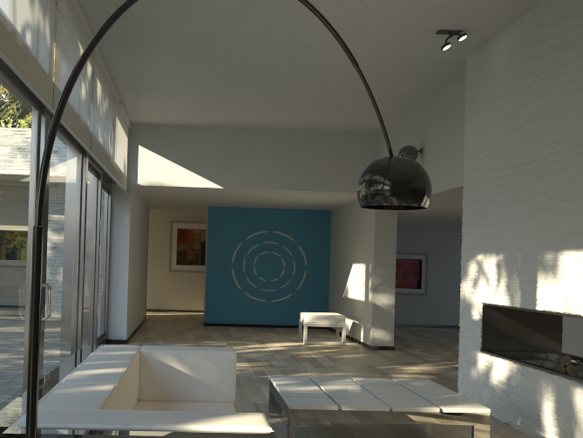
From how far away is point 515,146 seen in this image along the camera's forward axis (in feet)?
19.7

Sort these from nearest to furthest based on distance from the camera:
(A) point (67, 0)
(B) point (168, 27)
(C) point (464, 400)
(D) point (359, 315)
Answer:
(C) point (464, 400), (A) point (67, 0), (B) point (168, 27), (D) point (359, 315)

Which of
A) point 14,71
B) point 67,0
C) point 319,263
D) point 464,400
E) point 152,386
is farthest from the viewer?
point 319,263

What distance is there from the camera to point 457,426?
18.8 ft

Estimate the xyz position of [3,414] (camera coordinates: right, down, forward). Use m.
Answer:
(-0.90, 0.61, 2.33)

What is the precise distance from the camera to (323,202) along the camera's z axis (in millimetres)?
12823

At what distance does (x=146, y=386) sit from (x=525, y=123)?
11.2 feet

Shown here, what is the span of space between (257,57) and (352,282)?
586 centimetres

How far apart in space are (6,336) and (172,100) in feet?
17.9

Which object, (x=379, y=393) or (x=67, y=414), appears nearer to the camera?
(x=67, y=414)

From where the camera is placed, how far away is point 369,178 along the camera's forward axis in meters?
2.94

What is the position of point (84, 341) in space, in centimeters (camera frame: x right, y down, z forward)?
(-214, 126, 779)

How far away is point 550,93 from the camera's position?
17.9 feet

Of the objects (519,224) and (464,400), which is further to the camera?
(519,224)

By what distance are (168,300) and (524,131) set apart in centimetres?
1296

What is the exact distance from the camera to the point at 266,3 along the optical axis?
18.9 ft

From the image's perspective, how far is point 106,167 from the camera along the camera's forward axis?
26.5 ft

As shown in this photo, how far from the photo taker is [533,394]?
5.46 metres

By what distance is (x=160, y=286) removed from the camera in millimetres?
17736

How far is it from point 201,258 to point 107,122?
10037 mm

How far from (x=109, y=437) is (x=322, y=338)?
392 inches

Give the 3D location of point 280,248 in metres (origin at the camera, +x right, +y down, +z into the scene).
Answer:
(-0.21, 0.54, 14.29)

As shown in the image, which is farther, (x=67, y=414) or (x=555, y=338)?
(x=555, y=338)
